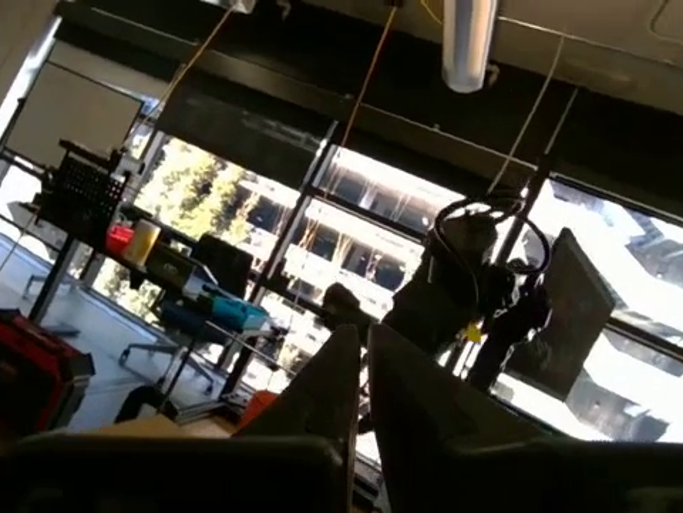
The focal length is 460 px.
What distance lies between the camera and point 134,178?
2.317m

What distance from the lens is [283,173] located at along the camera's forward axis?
3687 millimetres

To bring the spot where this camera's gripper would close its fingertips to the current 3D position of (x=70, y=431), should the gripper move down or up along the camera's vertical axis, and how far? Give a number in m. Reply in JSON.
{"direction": "down", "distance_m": 0.751}

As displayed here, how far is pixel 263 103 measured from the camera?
376.1 centimetres

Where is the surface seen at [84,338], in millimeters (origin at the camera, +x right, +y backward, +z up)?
(-1760, -3041, -560)

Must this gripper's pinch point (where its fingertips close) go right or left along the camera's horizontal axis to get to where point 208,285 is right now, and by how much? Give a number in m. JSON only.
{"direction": "left", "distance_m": 0.680}

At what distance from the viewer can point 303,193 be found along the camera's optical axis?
143.70 inches

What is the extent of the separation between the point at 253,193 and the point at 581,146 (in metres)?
2.428

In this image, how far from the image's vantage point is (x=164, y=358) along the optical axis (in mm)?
3340

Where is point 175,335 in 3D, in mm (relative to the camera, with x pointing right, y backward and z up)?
(-1222, -3317, -581)

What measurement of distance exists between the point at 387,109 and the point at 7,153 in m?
3.213

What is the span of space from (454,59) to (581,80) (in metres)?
1.316

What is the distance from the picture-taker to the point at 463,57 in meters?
2.413

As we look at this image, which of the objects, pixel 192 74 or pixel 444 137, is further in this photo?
pixel 192 74

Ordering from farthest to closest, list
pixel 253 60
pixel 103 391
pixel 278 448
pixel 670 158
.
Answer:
pixel 253 60 > pixel 670 158 > pixel 103 391 > pixel 278 448

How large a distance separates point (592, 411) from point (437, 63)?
2.717 meters

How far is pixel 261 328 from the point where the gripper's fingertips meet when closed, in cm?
220.6

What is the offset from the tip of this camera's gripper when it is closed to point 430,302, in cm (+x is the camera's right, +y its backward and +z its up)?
(7.5, -31.1, -2.2)

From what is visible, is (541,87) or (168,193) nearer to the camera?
(541,87)

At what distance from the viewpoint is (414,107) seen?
3.507 meters

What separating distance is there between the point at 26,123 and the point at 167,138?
118.5cm

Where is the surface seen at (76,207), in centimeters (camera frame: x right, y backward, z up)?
(-136.0, -227.8, 25.1)

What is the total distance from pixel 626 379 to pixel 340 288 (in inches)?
135.52

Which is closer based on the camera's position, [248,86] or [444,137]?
[444,137]

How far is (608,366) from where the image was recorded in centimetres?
322.9

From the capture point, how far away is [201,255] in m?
3.465

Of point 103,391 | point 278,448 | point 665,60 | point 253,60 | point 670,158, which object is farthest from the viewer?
point 253,60
